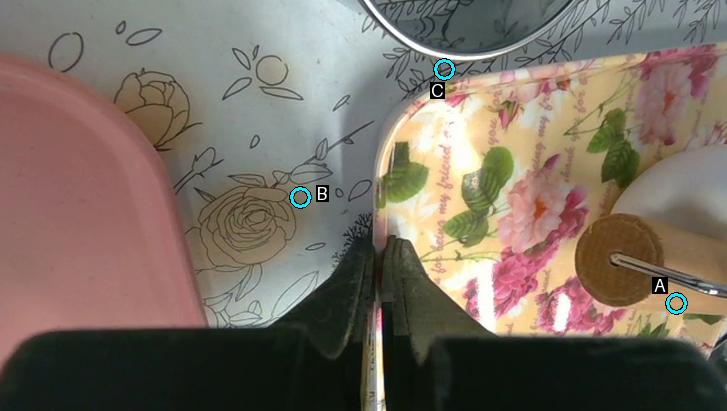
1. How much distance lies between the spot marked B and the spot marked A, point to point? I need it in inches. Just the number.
4.9
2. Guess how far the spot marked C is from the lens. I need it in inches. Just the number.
5.2
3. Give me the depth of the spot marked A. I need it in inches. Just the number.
5.8
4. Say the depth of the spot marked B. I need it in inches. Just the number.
5.3
